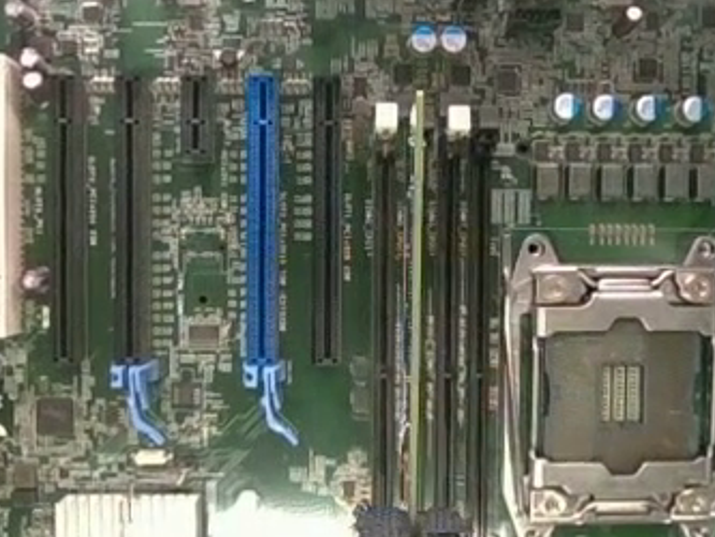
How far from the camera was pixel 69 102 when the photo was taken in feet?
0.857

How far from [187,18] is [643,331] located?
17.7 cm

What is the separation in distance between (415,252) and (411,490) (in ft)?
0.246

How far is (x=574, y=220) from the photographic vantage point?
27.3 centimetres

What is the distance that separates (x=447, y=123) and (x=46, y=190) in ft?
0.422

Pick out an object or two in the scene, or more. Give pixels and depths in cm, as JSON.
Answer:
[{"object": "empty processor socket", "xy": [621, 385], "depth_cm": 27.2}, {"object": "ram", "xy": [417, 284], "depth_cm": 26.6}]

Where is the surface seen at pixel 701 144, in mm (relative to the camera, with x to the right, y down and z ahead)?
(112, -40, 273)

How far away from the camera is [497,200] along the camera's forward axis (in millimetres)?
273

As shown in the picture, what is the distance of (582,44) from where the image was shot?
0.893 ft

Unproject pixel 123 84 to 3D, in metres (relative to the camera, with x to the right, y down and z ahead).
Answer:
(-0.072, -0.056, 0.261)

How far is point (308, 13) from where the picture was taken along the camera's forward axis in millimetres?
271

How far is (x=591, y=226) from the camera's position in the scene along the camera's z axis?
0.273 metres

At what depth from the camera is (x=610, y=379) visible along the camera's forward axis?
272 millimetres

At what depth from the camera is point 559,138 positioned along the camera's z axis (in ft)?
0.894

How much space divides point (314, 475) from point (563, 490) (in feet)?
0.265
